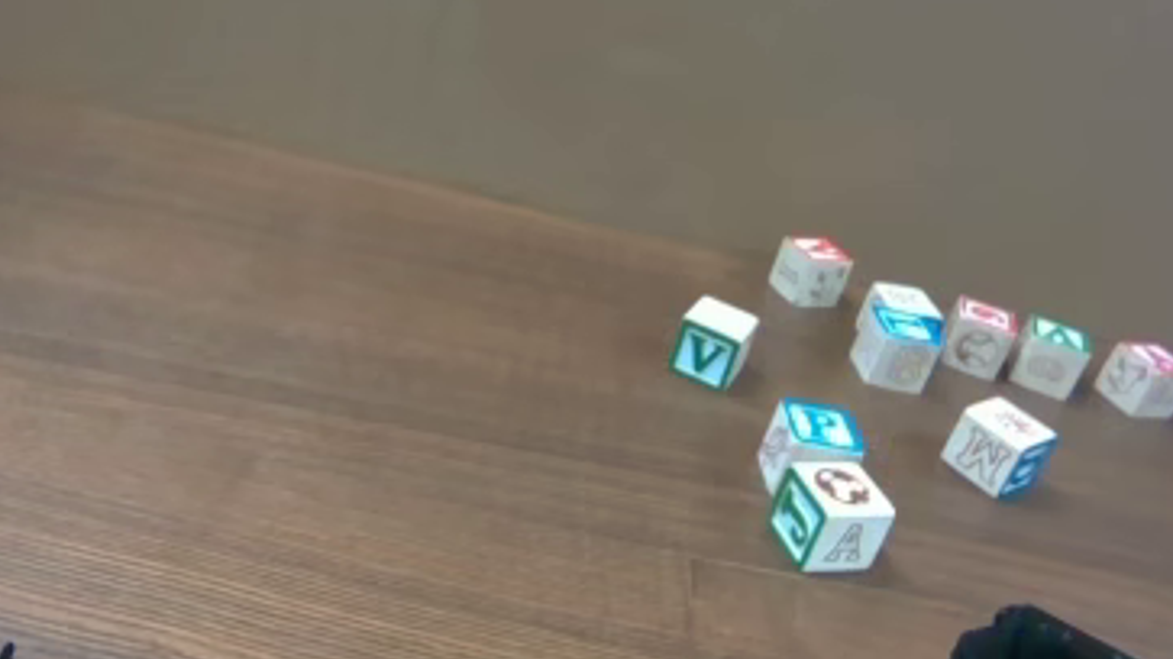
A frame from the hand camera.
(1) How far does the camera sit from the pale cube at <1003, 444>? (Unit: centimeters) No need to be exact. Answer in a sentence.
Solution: Along the camera's viewing axis, the pale cube at <1003, 444> is 45 cm out.
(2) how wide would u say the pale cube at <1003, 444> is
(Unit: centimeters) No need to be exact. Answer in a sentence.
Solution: A grasp on the pale cube at <1003, 444> requires a jaw opening of about 4 cm.
